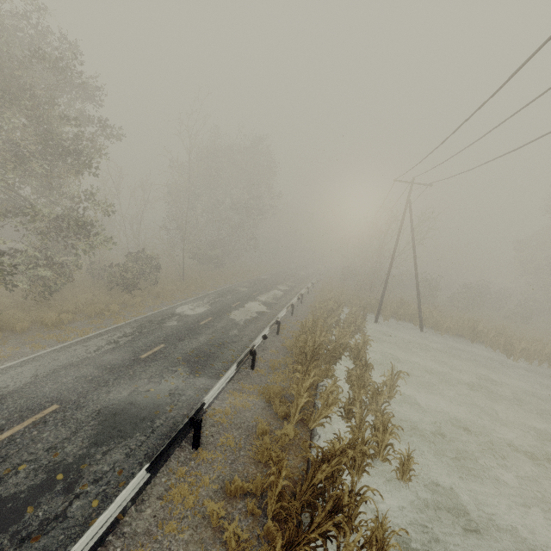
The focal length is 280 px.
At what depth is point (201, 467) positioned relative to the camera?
7.00m

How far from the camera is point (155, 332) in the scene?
14.3 metres

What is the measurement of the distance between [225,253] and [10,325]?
3126 cm

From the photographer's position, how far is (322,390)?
1114cm

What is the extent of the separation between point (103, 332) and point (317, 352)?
1050cm

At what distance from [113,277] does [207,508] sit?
18827mm

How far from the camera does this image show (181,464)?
7.00 metres

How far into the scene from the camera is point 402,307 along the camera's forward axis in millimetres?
27000

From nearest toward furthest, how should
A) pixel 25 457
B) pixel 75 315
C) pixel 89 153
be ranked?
pixel 25 457, pixel 89 153, pixel 75 315

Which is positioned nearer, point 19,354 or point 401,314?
point 19,354

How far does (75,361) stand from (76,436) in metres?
4.45

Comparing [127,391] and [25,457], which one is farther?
[127,391]

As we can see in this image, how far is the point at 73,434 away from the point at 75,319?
32.9 feet

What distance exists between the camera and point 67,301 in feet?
56.6

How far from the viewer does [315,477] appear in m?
6.20

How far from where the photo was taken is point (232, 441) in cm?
789

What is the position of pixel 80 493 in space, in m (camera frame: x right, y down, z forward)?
(-4.06, 4.55, 5.74)

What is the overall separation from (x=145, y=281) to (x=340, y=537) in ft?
76.9

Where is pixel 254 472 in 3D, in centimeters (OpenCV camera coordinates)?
(-54, 507, 710)

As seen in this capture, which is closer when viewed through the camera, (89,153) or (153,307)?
(89,153)

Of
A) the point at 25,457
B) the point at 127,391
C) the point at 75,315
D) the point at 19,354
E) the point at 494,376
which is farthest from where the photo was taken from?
the point at 494,376

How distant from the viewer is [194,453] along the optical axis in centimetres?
740
